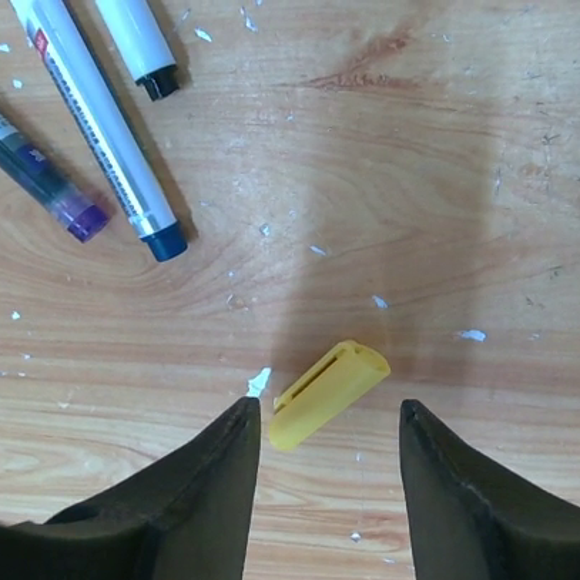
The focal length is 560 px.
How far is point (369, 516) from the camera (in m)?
0.18
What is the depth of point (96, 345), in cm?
16.6
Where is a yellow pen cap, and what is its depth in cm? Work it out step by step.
Position in the image: (327, 392)
Endpoints: (306, 373), (338, 414)
Span in pixels = sqrt((338 - 306)^2 + (414 - 373)^2) = 52 px
Real span ≈ 1.5 cm
Depth = focal length * real span / span in pixels = 560 * 1.5 / 52 = 16.2 cm
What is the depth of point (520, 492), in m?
0.09
